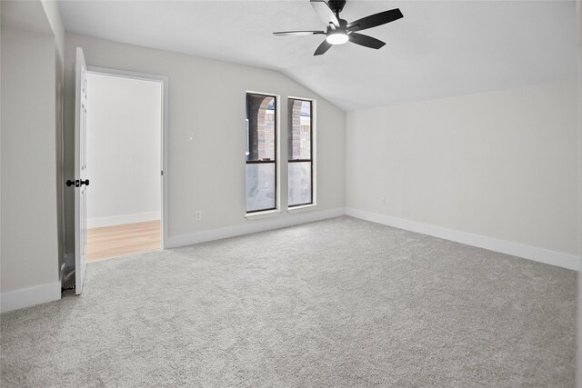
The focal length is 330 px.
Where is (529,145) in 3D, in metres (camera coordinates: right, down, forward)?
(2.61, -0.53, 3.60)

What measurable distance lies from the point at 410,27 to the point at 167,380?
10.9 ft

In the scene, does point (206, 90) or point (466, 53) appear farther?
point (206, 90)

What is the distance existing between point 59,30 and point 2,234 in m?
1.79

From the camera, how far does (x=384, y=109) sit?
5223mm

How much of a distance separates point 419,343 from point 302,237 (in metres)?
2.58

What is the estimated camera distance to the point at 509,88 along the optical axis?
12.2 ft

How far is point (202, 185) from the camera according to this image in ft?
14.0

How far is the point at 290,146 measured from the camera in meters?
5.54

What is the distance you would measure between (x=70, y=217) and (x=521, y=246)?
489 centimetres

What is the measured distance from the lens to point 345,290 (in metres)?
2.83

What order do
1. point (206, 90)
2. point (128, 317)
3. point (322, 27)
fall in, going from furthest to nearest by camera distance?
point (206, 90) > point (322, 27) > point (128, 317)

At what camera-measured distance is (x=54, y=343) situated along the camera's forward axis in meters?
2.04

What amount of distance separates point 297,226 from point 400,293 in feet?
8.32

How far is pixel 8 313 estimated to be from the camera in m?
2.37

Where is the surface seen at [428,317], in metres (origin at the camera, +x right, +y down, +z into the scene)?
(0.99, 0.89, 2.36)

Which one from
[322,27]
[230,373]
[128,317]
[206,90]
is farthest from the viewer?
[206,90]

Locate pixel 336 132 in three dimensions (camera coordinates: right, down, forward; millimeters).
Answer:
(789, -1084, 5762)

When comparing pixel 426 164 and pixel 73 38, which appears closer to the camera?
pixel 73 38

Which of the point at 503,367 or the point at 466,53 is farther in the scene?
the point at 466,53

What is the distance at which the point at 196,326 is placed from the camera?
224cm

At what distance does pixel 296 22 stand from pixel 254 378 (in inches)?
116

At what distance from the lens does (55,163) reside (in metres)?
2.55
